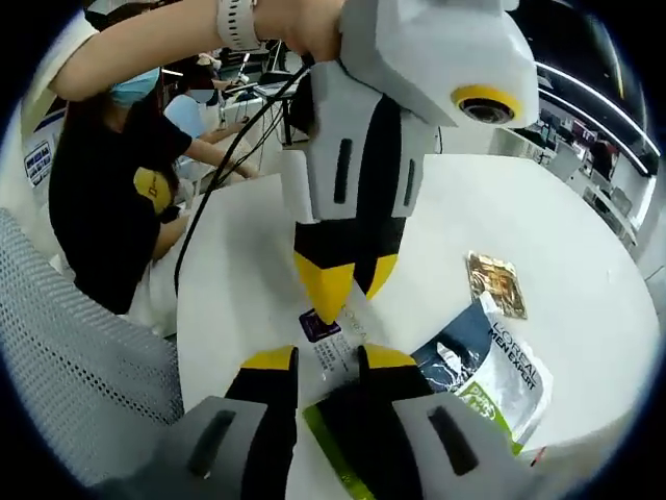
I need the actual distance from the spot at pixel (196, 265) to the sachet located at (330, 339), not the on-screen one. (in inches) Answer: 5.3
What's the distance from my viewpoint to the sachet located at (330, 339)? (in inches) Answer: 5.1
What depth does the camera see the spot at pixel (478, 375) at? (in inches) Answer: 3.9
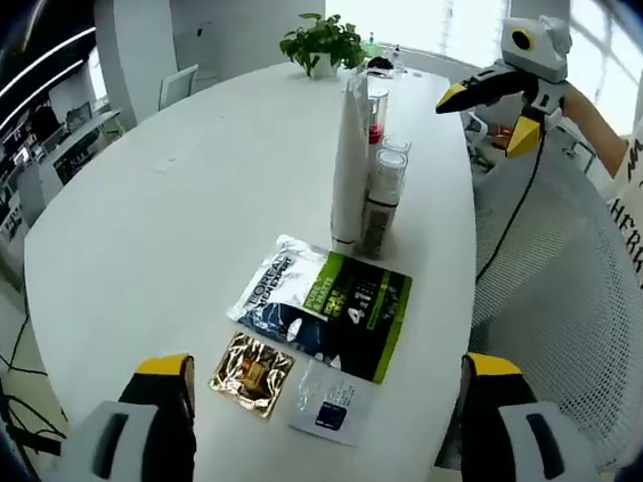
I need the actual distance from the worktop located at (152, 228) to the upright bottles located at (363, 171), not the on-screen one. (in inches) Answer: 12.7
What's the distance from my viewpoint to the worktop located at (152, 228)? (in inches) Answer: 12.1
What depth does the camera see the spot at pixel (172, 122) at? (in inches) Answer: 25.0
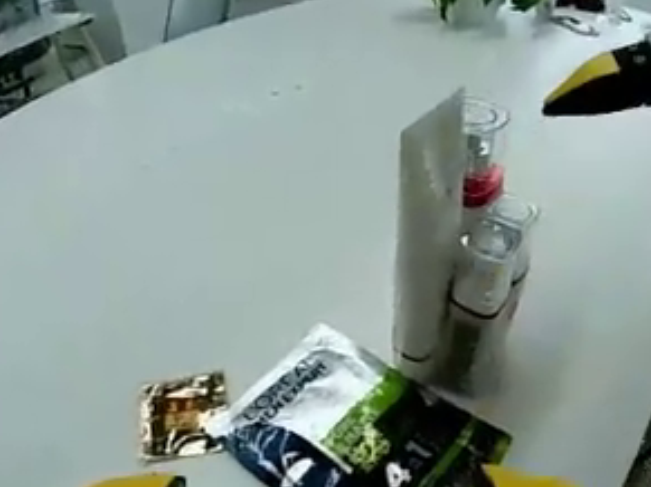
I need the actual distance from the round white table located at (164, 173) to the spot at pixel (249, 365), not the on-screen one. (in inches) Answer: 12.4
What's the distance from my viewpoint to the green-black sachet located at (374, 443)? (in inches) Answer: 10.5
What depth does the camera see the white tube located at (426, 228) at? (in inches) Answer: 8.5
